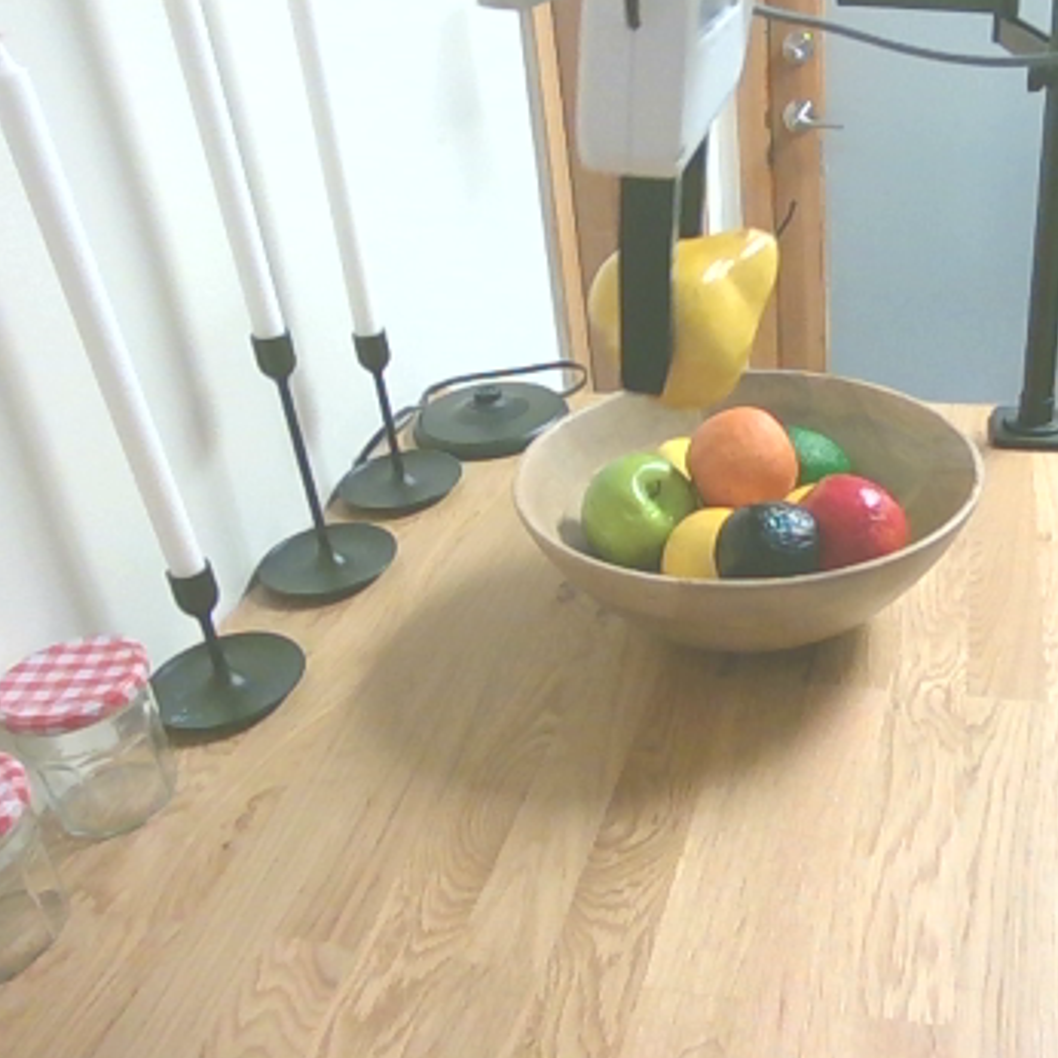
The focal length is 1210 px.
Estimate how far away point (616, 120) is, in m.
0.408
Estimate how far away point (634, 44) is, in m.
0.397
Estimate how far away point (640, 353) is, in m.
0.513
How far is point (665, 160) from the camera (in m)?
0.416
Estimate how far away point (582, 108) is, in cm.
40.8
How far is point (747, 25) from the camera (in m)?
0.563
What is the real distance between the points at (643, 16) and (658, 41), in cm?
0.9
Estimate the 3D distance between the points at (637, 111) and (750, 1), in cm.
18.6
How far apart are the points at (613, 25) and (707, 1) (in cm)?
7.2
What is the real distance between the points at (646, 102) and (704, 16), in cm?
7.0
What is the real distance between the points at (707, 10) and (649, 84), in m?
0.075
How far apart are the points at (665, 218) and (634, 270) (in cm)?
2.7
